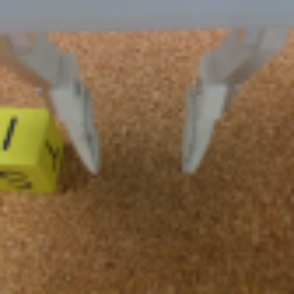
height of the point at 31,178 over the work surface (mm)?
It's 20 millimetres up.
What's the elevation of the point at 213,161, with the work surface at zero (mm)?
Its height is 0 millimetres.
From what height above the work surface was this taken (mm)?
It's 197 millimetres up.
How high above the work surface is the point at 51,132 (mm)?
It's 27 millimetres up.
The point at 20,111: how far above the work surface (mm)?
Its height is 37 millimetres.
